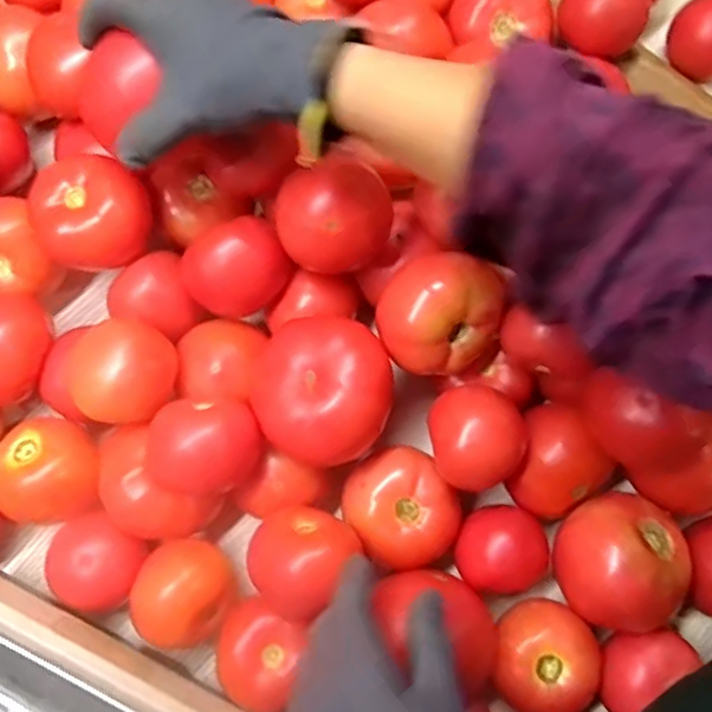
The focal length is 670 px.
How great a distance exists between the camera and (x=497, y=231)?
338 millimetres

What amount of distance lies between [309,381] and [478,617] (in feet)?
0.62

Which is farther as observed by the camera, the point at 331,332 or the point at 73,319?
the point at 73,319

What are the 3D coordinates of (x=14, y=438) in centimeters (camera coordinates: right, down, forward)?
(-22.7, 5.5, 44.7)

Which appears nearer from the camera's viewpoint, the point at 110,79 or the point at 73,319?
the point at 110,79

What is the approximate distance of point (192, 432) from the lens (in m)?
0.40

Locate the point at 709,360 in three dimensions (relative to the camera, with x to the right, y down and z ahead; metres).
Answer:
(0.139, 0.002, 0.264)

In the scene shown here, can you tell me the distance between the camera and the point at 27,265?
0.47 metres

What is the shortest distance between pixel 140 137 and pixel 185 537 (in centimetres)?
25.1

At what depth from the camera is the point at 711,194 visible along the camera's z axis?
0.843 feet

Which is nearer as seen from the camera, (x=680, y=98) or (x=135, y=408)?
(x=135, y=408)

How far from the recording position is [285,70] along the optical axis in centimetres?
32.8

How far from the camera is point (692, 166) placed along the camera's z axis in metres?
0.27

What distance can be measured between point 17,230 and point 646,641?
1.643 feet

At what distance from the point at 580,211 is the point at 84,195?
309 mm

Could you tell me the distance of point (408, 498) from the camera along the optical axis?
1.419ft

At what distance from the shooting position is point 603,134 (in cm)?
28.3

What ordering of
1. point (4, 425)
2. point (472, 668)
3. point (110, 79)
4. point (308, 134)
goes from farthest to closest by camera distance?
point (4, 425), point (472, 668), point (110, 79), point (308, 134)

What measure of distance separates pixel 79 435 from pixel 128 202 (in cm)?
16.1

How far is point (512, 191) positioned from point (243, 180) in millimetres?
210

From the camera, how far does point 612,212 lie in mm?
294

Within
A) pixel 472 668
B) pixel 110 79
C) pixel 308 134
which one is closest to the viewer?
pixel 308 134

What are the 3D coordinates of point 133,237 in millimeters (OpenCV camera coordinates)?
(-150, -80, 454)
